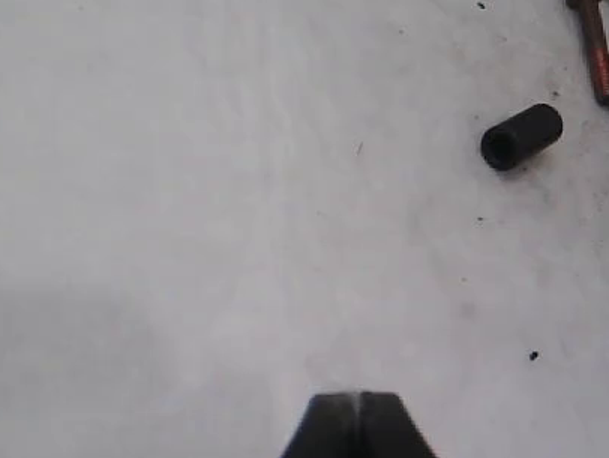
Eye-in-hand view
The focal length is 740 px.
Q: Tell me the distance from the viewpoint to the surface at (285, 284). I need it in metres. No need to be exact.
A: 0.22 metres.
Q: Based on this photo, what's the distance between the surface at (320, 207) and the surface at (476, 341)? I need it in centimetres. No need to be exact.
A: 7 centimetres.
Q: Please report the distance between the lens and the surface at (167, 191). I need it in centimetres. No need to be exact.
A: 22 centimetres.
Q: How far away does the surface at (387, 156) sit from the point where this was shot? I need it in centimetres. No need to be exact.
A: 26 centimetres.
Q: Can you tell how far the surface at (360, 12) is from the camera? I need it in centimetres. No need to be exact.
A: 30 centimetres.
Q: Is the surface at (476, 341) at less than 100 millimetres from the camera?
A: No.
